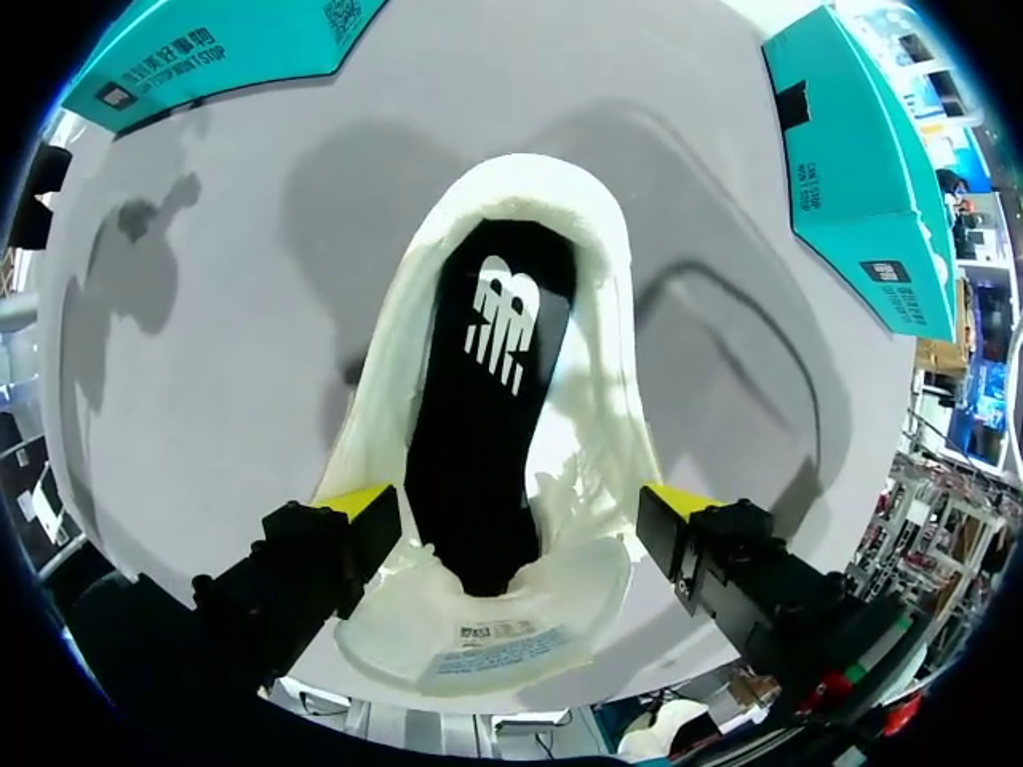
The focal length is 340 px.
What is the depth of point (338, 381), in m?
0.180
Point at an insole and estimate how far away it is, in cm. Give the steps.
Position in the image: (505, 291)
Edge pixels: (422, 398), (539, 413)
Size in pixels = √((539 − 422)² + (413 − 398)²) = 118 px
Physical size ≈ 5.5 cm
Depth = focal length × physical size ÷ size in pixels = 340 × 5.5 ÷ 118 = 15.8 cm
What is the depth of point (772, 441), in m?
0.243
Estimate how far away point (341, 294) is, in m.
0.174
